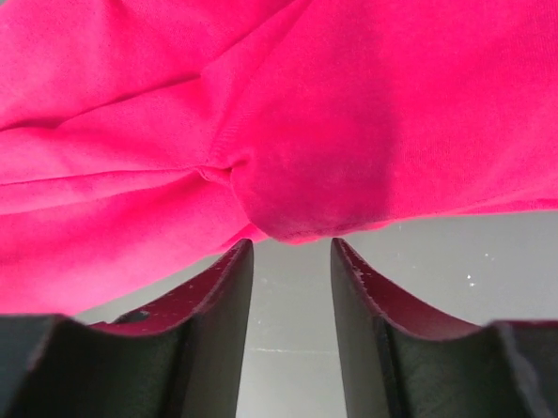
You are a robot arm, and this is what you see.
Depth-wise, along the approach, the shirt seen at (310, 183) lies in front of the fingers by 0.5 centimetres.
